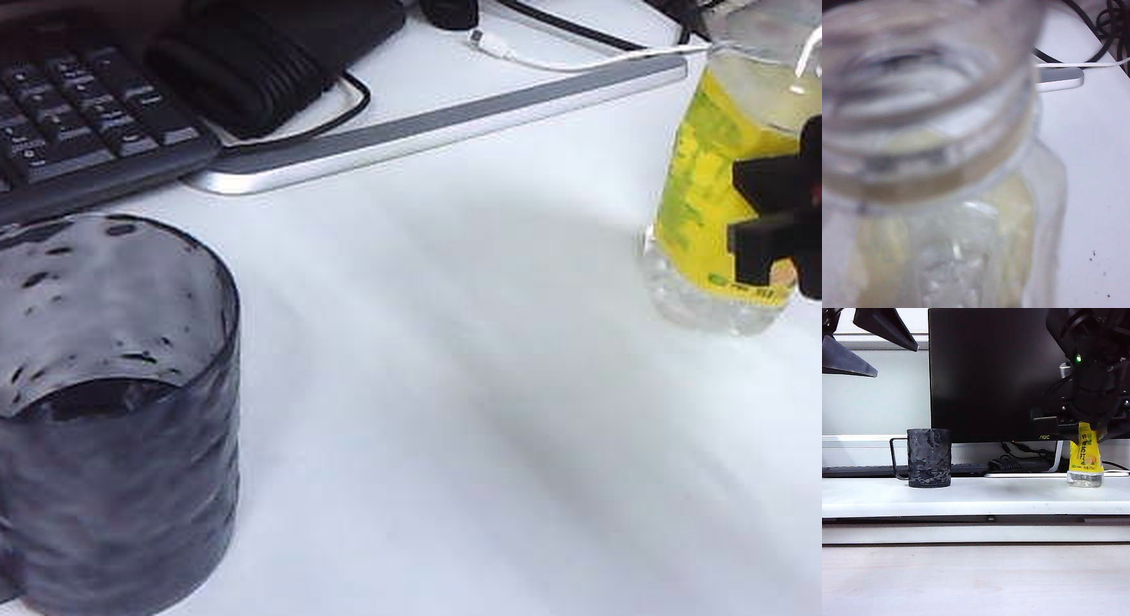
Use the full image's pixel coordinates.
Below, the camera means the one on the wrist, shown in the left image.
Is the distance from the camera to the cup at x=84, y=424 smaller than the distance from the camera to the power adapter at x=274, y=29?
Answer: Yes.
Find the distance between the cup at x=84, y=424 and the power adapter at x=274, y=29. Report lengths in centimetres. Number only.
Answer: 30.6
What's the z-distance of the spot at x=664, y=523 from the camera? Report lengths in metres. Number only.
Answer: 0.328
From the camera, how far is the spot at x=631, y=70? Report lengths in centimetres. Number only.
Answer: 55.0
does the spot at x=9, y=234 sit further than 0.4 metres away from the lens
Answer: No.
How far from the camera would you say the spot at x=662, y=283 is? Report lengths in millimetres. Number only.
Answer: 407
